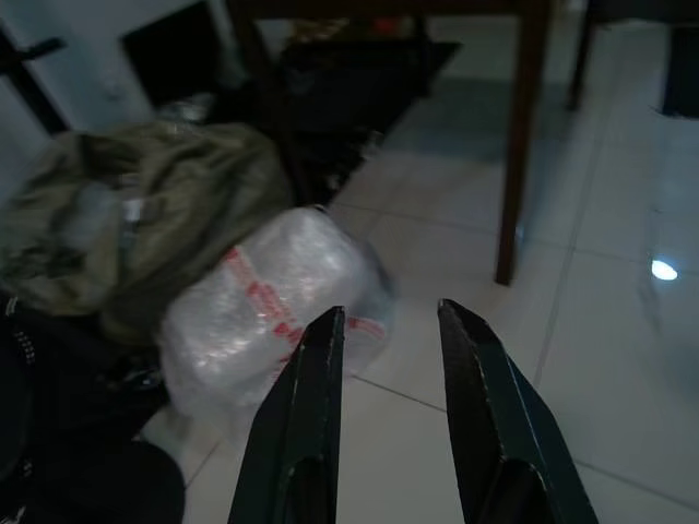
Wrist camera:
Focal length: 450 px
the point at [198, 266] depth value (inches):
36.6
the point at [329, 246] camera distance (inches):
36.2
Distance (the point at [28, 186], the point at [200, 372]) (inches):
20.8
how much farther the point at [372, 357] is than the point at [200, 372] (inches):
10.7
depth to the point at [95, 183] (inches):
37.9
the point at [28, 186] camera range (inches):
35.8
